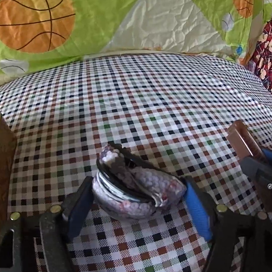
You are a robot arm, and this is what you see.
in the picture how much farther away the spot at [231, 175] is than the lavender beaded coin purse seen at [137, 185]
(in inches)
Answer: 1.7 inches.
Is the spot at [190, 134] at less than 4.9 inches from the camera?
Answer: No.
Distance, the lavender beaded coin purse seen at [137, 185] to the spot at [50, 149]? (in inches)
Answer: 4.2 inches.
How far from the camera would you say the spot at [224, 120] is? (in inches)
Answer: 7.6 inches.
